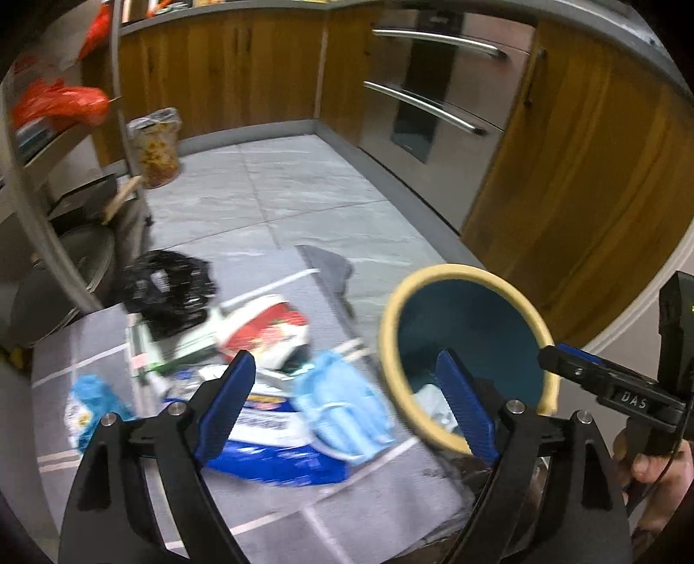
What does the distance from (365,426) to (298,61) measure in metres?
1.461

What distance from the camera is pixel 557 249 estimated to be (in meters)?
0.418

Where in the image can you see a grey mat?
(268,512)

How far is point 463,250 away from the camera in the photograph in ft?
2.242

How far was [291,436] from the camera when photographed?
175mm

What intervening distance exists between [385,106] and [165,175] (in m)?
0.913

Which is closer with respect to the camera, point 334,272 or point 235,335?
point 235,335

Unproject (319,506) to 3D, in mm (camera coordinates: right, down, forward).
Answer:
(-22, 203, 181)

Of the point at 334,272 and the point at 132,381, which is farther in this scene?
the point at 334,272

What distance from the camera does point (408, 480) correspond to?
8.01 inches

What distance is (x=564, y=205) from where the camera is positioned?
0.373 meters

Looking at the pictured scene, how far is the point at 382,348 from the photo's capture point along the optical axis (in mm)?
265

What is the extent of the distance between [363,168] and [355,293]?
630 millimetres

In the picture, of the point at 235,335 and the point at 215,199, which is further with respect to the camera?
the point at 215,199

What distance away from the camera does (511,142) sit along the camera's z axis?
0.435 m

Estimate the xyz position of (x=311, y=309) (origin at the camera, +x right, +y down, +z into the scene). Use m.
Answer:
(-0.039, 0.031, 0.322)

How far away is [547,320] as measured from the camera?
1.557ft

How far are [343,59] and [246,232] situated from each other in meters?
0.873
